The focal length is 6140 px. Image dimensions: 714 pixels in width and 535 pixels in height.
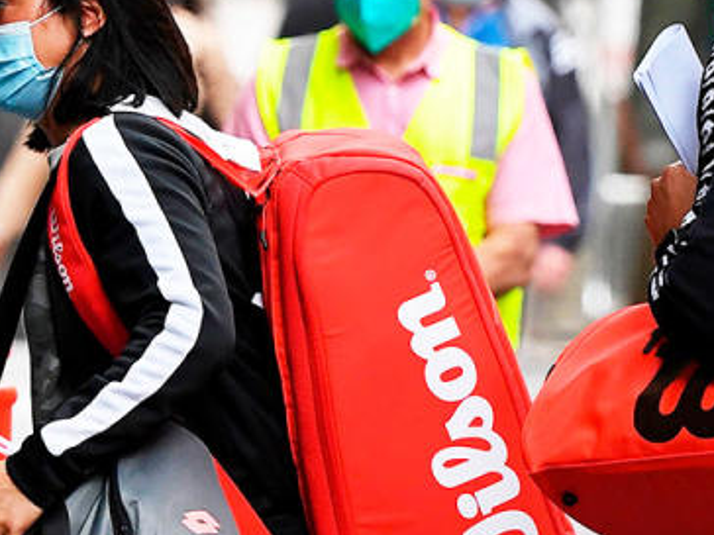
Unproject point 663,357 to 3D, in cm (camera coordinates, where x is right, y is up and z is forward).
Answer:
(40, -12, 801)

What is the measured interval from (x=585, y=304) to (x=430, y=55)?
3641 centimetres

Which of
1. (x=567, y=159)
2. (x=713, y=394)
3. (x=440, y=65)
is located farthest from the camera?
(x=567, y=159)

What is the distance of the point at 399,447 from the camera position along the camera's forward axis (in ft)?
28.4

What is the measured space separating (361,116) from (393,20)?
259 mm

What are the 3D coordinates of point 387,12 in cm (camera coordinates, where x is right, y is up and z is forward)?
(7, 58, 1402)

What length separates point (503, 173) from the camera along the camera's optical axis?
13.8m

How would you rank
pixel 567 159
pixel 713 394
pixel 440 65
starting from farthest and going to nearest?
pixel 567 159 > pixel 440 65 > pixel 713 394

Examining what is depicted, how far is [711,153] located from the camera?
26.1 feet

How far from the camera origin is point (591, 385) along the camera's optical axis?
8.10m

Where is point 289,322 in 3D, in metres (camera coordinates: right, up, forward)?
(-0.10, -0.08, 8.64)

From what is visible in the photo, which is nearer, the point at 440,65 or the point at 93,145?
the point at 93,145

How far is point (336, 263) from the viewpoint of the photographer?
339 inches

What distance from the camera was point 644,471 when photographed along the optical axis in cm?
793

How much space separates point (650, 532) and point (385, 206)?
0.76 metres

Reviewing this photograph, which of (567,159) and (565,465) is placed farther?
(567,159)

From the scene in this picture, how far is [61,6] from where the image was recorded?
881cm

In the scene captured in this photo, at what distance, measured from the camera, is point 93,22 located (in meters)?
8.84

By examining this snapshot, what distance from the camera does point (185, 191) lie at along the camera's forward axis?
8.37m

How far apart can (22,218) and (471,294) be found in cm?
1131

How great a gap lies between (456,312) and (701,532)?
821mm

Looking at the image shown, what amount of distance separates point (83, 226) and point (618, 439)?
0.86 m

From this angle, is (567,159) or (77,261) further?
(567,159)
